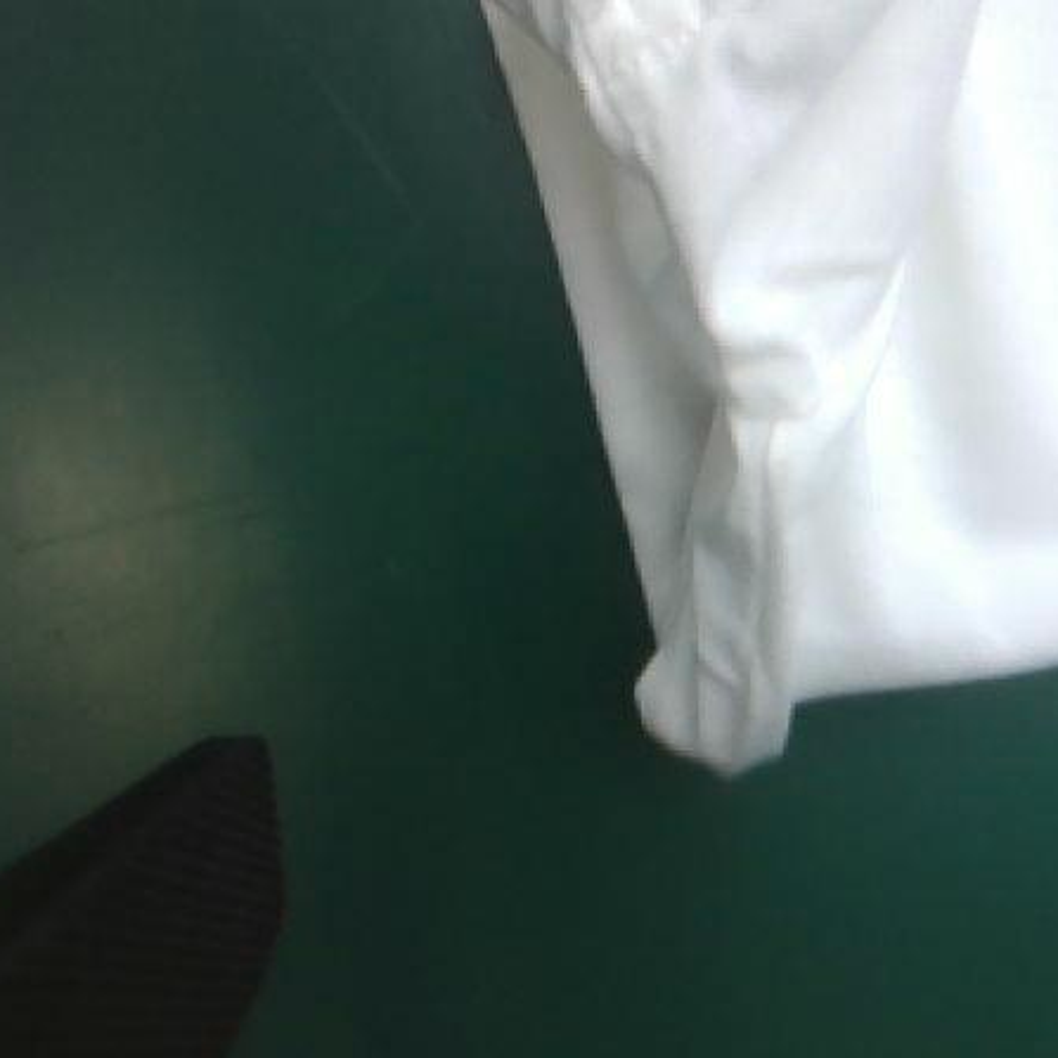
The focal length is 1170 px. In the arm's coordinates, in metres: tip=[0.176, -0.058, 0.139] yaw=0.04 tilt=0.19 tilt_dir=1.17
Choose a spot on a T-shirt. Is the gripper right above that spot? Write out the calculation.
T-shirt: pixel (718, 713)
Spot straight below the gripper: (662, 654)
Gap right in the image ≈ 0.008 m
Gap up in the image ≈ -0.008 m
Image right, in the arm's axes = (cos(yaw), sin(yaw)) = (cos(0.04), sin(0.04)) = (0.999, 0.040)
Image up, in the arm's axes = (-sin(yaw), cos(yaw)) = (-0.040, 0.999)
Move = gap right × image right + gap up × image up = 0.008 × (0.999, 0.040) + (-0.008) × (-0.040, 0.999) = (0.008, -0.008) m
Target = tip + move = (0.176, -0.058) + (0.008, -0.008) = (0.184, -0.066) m
Length of the move = √(0.008² + (-0.008)²) = 0.011 m
Lined up (within 0.02 m)? 0.011 < 0.02, so yes
